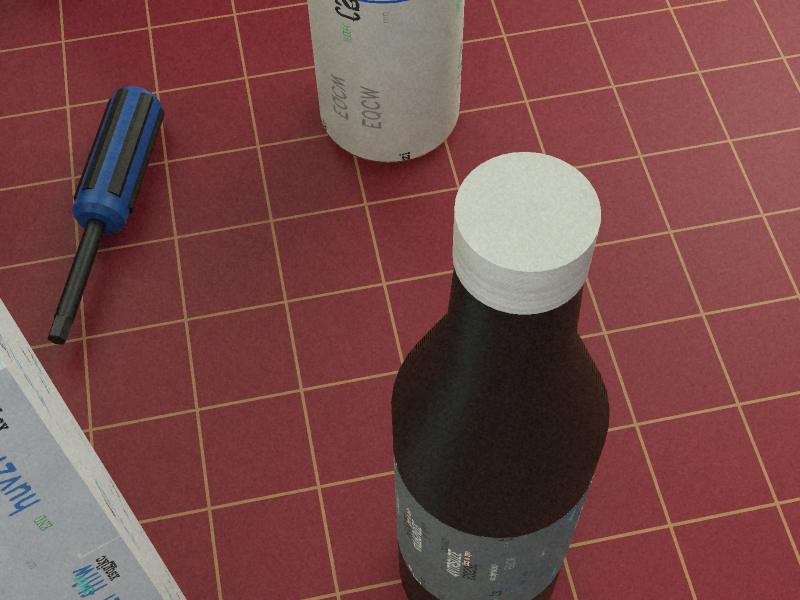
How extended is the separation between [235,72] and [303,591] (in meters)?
0.26

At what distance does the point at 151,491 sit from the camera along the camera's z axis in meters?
0.45

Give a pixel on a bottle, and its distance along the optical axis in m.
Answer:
(502, 392), 0.272 m

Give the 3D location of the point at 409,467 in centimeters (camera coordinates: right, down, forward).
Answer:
(0.3, 4.5, 31.0)

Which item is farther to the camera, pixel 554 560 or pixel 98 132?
pixel 98 132

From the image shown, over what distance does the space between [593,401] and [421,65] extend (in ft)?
0.72

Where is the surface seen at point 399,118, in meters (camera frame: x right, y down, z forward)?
(0.000, -0.079, 0.498)

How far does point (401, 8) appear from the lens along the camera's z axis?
1.450 feet

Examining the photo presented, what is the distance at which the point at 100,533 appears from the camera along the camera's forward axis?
0.21 metres

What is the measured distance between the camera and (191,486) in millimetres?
450

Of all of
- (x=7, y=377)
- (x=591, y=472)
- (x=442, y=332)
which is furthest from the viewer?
(x=591, y=472)

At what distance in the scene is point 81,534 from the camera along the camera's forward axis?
7.98 inches

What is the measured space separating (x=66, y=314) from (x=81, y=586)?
0.27 m

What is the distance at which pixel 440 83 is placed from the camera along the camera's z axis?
49.2 cm

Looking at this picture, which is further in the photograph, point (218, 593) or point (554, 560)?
point (218, 593)

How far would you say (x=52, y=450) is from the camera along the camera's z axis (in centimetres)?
17.6

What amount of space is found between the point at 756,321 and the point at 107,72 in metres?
0.33

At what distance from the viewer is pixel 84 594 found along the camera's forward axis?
8.79 inches
